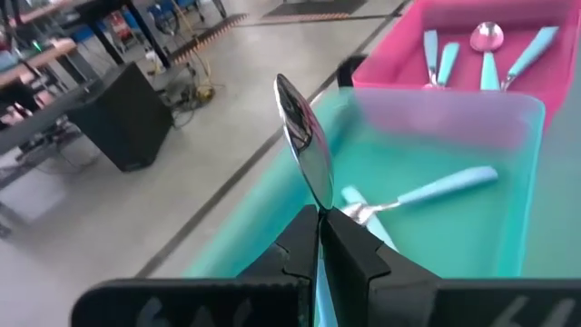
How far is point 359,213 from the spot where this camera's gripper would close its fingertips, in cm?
16.3

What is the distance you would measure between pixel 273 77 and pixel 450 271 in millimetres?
2493

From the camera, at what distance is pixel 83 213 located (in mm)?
2019

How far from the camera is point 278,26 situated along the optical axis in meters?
3.42

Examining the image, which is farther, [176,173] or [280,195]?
[176,173]

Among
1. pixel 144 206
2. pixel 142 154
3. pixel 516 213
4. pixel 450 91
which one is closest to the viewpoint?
pixel 516 213

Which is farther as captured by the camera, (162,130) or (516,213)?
(162,130)

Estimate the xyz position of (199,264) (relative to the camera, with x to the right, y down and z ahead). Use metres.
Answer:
(-0.069, 0.072, 0.215)

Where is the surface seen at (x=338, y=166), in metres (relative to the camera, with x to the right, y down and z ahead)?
(0.050, 0.001, 0.327)

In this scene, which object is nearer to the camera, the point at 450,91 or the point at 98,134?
the point at 450,91

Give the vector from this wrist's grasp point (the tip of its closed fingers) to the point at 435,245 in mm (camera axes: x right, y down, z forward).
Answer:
(102, 44, 122)

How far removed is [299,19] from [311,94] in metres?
1.69

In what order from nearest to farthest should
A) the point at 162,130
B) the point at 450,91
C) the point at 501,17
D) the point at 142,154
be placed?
the point at 450,91 < the point at 501,17 < the point at 142,154 < the point at 162,130

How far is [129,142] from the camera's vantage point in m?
2.00

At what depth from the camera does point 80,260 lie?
1693 millimetres

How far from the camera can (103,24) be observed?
8.786ft

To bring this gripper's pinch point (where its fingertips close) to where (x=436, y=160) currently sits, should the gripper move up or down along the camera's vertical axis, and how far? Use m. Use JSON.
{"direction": "up", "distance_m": 0.025}

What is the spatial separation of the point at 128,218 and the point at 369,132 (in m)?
1.90

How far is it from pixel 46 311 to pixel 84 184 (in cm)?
105.9

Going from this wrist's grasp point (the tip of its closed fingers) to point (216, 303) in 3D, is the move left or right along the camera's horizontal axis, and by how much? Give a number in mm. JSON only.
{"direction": "left", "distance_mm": 20}

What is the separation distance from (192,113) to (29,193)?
1.53 meters

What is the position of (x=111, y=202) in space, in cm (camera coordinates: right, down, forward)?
(-125.3, 24.7, 200.8)

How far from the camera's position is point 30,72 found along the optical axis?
1.89 metres

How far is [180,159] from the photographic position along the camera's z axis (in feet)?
6.94

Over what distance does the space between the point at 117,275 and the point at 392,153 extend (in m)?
1.69

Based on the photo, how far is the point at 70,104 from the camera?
1.87 meters

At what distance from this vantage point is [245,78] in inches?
107.48
